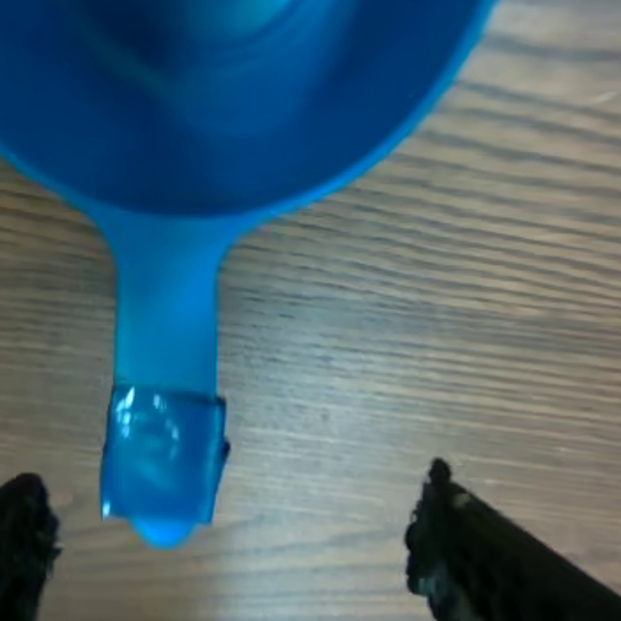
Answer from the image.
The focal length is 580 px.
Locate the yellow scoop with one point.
I can't see the yellow scoop here.

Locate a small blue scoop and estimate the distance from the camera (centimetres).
x=190, y=107, 12.3cm

